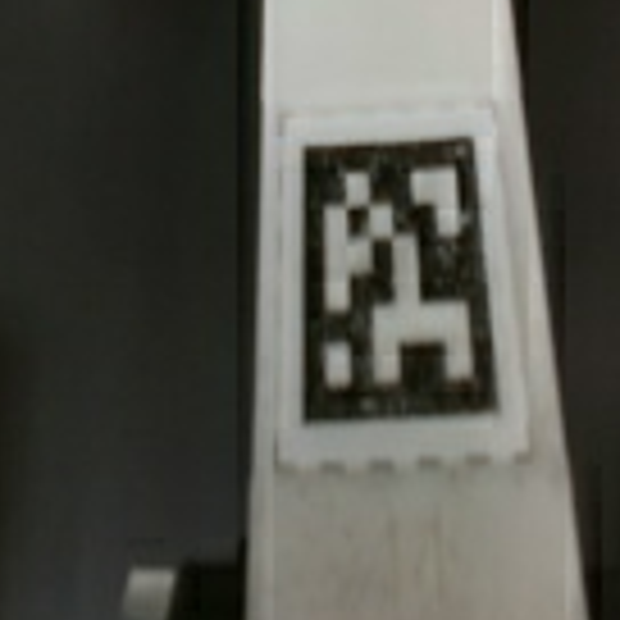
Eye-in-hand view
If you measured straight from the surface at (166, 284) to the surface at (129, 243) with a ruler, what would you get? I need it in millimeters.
11 mm
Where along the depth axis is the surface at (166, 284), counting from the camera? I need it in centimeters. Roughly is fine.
18 cm
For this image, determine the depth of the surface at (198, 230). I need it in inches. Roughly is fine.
7 in
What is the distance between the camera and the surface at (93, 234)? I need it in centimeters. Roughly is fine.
18 cm
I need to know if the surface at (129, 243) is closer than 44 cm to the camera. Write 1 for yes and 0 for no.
1
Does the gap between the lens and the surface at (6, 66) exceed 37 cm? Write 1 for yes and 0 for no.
0
